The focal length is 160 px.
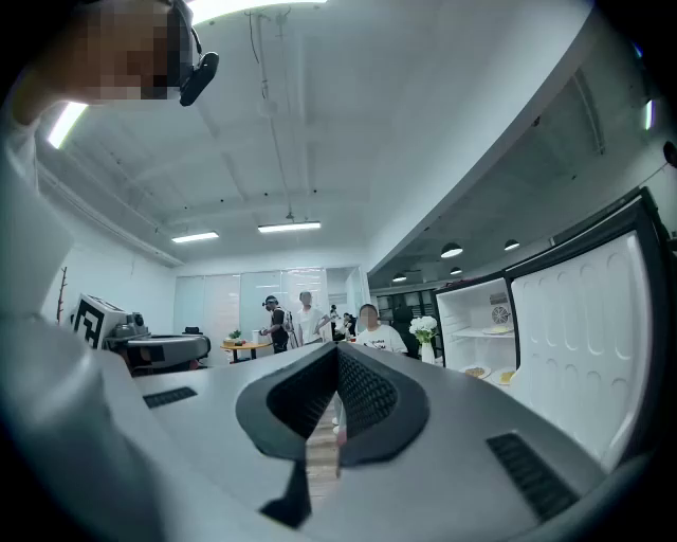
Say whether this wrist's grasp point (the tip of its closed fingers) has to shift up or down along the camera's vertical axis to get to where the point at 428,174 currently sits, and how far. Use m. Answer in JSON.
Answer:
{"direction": "up", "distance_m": 1.131}

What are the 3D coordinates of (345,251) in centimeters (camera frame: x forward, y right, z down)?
(416.8, 14.7, -39.7)

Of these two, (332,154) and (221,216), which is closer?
(332,154)

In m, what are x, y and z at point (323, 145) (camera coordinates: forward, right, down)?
(2.342, -0.282, -2.058)

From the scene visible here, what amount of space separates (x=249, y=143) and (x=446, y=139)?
281.1cm

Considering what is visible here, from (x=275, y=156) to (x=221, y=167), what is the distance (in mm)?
1109

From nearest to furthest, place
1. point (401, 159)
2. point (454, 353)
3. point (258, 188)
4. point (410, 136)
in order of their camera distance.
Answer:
point (454, 353), point (410, 136), point (401, 159), point (258, 188)

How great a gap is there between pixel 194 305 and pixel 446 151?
19.303ft

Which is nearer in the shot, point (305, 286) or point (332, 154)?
point (332, 154)

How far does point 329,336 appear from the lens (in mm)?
3562

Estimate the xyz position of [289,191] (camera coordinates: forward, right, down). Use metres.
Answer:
(3.245, -1.107, -1.657)

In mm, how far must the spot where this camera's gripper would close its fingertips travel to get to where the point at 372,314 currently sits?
1591

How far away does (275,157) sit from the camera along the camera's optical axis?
2387mm

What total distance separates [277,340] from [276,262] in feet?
6.419

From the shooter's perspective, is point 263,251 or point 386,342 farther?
point 263,251

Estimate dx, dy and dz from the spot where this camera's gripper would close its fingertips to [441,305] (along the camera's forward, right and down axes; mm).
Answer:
(565, 487, 130)

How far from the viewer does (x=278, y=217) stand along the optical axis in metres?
3.910

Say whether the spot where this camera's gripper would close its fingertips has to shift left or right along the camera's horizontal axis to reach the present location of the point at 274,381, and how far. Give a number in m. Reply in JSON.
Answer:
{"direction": "left", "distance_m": 0.021}

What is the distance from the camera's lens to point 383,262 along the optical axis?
11.192ft

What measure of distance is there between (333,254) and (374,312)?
2.680 metres

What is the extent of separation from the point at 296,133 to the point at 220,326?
445.7 cm

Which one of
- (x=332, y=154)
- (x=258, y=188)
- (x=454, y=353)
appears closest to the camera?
(x=454, y=353)

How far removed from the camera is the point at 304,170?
278.7 centimetres

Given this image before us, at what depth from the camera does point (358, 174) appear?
298.6 centimetres

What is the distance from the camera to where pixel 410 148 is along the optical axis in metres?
1.782

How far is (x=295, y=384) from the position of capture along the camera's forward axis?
6.5cm

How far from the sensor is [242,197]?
10.245ft
